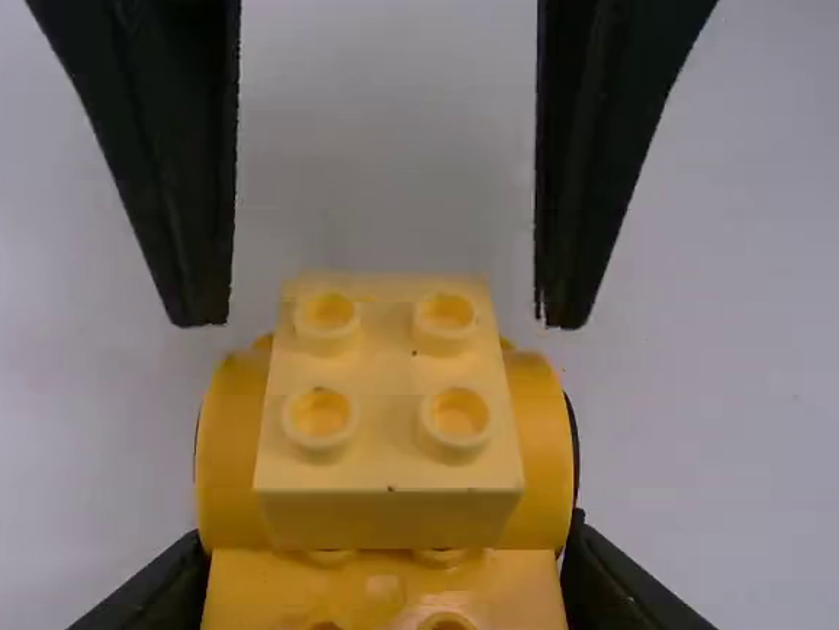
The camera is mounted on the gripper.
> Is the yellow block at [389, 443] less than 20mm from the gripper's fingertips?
no
